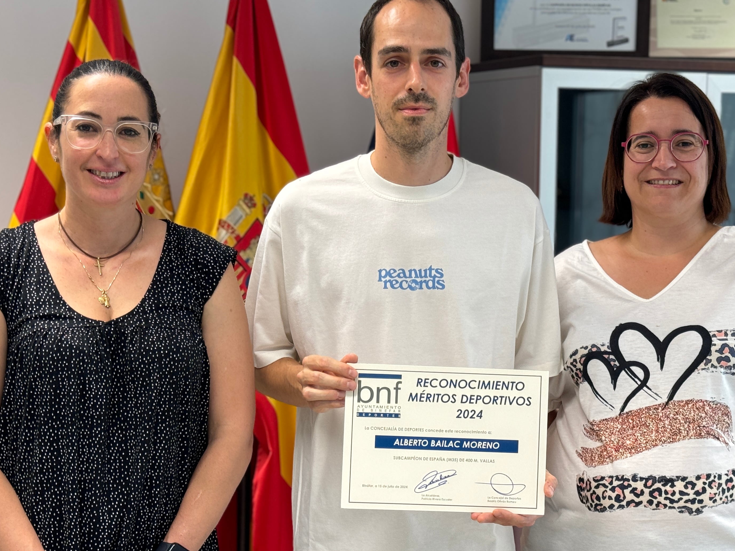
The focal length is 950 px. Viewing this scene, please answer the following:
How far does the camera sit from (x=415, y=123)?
1.59 meters

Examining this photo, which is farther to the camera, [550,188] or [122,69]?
[550,188]

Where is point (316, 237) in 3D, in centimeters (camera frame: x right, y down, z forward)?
(-9, -7, 164)

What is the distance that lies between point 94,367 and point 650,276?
96 centimetres

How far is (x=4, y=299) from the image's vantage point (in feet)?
4.99

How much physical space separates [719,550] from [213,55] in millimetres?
1930

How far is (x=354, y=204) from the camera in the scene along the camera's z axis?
5.40 feet

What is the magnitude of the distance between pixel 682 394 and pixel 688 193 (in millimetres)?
362

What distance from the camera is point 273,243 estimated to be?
5.51 feet

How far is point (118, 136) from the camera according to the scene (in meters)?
1.55

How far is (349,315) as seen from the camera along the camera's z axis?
161 centimetres

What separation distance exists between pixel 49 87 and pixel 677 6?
1830 mm

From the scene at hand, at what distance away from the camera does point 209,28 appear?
109 inches

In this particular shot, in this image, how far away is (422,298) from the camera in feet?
5.22

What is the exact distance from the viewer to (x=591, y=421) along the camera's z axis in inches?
63.9

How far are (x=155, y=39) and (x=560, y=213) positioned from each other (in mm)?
1242

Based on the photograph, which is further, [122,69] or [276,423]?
[276,423]

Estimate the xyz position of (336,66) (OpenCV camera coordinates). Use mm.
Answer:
(-92, -628, 2894)

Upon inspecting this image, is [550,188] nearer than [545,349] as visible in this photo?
No

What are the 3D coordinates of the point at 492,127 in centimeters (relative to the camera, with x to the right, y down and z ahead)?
(37, -43, 279)

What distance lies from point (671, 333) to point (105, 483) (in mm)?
965
